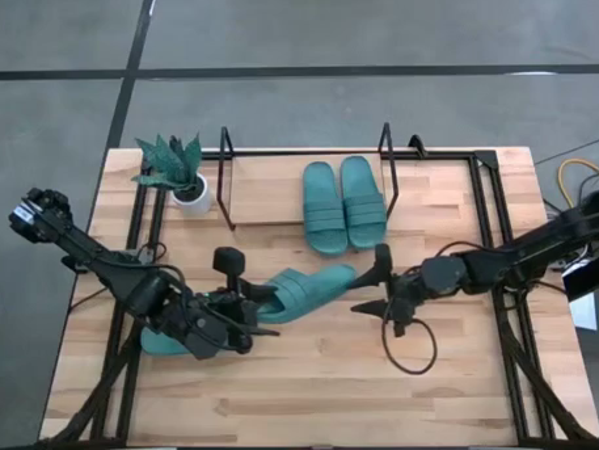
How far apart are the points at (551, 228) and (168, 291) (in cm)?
63.2
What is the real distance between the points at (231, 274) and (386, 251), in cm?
28.8
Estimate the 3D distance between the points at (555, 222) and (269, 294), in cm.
50.6
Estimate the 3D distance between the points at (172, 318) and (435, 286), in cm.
42.6
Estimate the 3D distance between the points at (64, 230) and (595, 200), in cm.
86.5
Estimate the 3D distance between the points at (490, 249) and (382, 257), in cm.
19.7
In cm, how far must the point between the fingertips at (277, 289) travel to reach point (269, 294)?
2.4
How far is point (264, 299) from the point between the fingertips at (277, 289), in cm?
3.7
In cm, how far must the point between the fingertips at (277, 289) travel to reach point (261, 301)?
4.3
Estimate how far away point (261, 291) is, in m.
0.745
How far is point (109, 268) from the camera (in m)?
0.628
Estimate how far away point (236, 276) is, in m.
0.692
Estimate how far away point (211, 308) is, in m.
0.672
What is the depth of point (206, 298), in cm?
68.3
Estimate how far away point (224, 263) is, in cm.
70.4
